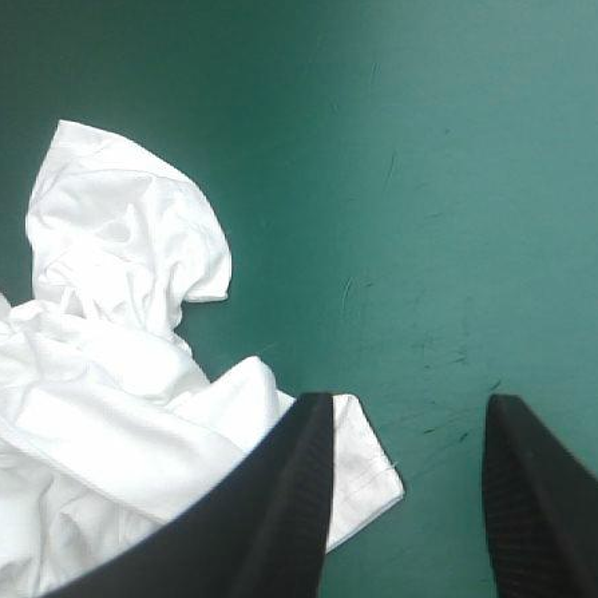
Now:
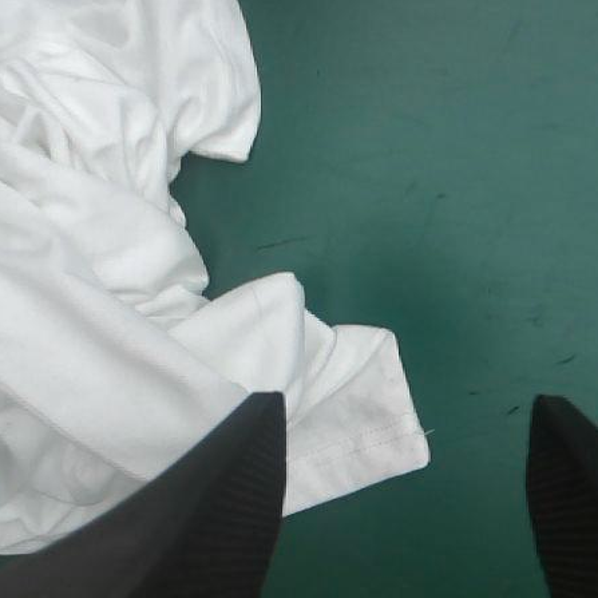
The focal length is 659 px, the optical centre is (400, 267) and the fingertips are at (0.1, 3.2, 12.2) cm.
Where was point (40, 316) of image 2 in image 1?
[84, 415]
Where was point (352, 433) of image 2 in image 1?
[340, 485]
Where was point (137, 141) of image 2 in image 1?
[142, 297]
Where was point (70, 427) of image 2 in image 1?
[115, 491]
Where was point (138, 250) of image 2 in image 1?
[150, 367]
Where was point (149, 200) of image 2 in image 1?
[157, 335]
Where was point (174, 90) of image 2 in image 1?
[164, 259]
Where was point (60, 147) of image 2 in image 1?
[91, 310]
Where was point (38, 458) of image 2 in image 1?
[101, 535]
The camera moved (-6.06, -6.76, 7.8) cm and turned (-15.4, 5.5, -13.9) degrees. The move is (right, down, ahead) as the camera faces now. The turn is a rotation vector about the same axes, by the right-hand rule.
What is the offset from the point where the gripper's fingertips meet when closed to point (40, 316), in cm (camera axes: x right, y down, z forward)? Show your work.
In image 1: (84, 415)
Lens distortion: small
Corrected for the turn = (84, 415) rotated by (15.4, -5.5, 13.9) degrees = (-1, 149)
Shift in y = 149 − 316 = -167 px
Pixels from centre = 149 − 267 = -118 px
Depth = (focal length × move down − pixels from centre × move ahead) ÷ shift = (659 × (-6.76) − (-118) × 7.8) ÷ (-167) = (-4454.84 − (-920.4)) ÷ (-167) = -3534.44 ÷ (-167) = 21.2 cm
Right of the camera = (x − centre x) × depth ÷ focal length = (40 − 400) × 21.2 ÷ 659 = -11.6 cm
Down from the camera = (y − centre y) × depth ÷ focal length = (316 − 267) × 21.2 ÷ 659 = 1.6 cm
From the fingertips = (right, down, depth) − fingertips = (-11.6, 1.6, 21.2) − (0.1, 3.2, 12.2) = (-11.7, -1.6, 9.0) cm
Between the fingers? no
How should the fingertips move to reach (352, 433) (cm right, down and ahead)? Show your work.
In image 1: (340, 485)
Lens distortion: small
Corrected for the turn = (340, 485) rotated by (15.4, -5.5, 13.9) degrees = (252, 277)
Shift in y = 277 − 433 = -156 px
Pixels from centre = 277 − 267 = 10 px
Depth = (focal length × move down − pixels from centre × move ahead) ÷ shift = (659 × (-6.76) − 10 × 7.8) ÷ (-156) = (-4454.84 − 78) ÷ (-156) = -4532.84 ÷ (-156) = 29.1 cm
Right of the camera = (x − centre x) × depth ÷ focal length = (352 − 400) × 29.1 ÷ 659 = -2.1 cm
Down from the camera = (y − centre y) × depth ÷ focal length = (433 − 267) × 29.1 ÷ 659 = 7.3 cm
From the fingertips = (right, down, depth) − fingertips = (-2.1, 7.3, 29.1) − (0.1, 3.2, 12.2) = (-2.2, 4.1, 16.9) cm
Between the fingers? no
